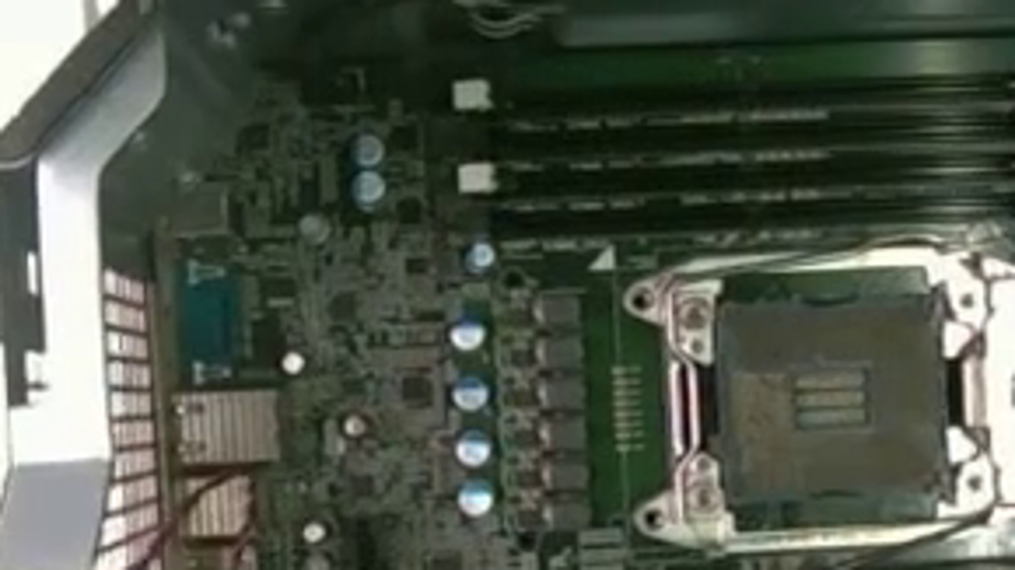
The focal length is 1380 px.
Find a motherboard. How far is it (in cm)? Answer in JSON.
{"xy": [768, 494], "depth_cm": 35.1}
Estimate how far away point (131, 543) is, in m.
0.284
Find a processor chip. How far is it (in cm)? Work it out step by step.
Location: (827, 389)
Opposite edges: (720, 404), (948, 395)
Apparent span = sqrt((948 - 720)^2 + (404 - 395)^2) = 228 px
Physical span ≈ 5.8 cm
Depth = focal length * physical span / apparent span = 1380 * 5.8 / 228 = 35.1 cm
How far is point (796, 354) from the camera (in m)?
0.350
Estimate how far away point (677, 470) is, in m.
0.350
